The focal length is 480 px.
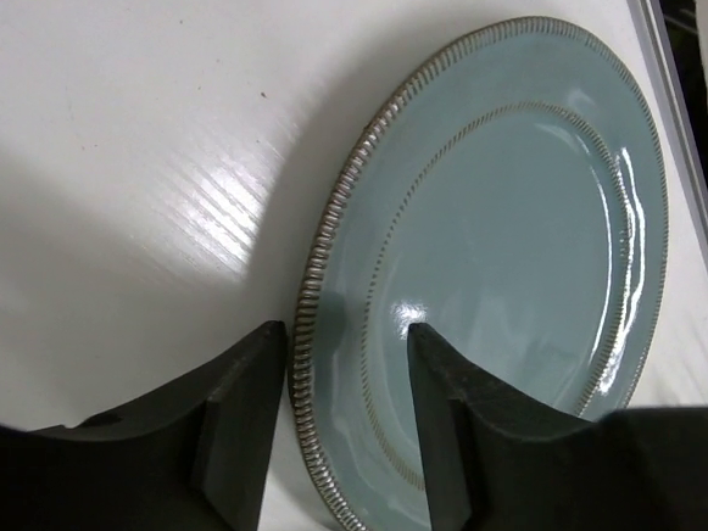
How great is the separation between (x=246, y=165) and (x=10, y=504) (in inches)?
4.16

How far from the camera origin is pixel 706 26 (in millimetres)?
264

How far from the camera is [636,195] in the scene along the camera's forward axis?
23.0 centimetres

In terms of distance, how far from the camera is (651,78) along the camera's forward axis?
0.251 meters

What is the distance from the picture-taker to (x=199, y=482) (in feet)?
0.247

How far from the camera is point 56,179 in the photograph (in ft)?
0.361

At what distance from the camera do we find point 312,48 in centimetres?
14.0

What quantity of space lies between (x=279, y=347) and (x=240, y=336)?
0.039ft

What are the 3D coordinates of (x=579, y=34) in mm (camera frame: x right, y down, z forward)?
(84, -86, 177)

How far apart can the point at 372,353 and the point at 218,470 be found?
8.1 cm

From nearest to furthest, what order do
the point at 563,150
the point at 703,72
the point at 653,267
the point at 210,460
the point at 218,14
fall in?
the point at 210,460
the point at 218,14
the point at 563,150
the point at 653,267
the point at 703,72

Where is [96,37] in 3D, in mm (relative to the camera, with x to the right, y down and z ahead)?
(-59, -52, 110)

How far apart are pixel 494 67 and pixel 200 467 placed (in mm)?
149

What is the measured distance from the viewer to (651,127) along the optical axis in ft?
0.725

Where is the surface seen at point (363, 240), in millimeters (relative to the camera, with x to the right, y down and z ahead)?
(3, -8, 149)

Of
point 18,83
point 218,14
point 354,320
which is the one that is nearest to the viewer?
point 18,83

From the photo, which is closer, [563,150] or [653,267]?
[563,150]

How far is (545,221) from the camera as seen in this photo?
200 mm

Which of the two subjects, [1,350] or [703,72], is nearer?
[1,350]

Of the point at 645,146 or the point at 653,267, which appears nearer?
the point at 645,146

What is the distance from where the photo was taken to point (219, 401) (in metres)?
0.086

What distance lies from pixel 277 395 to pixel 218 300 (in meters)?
0.033

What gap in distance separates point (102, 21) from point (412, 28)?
0.092 m
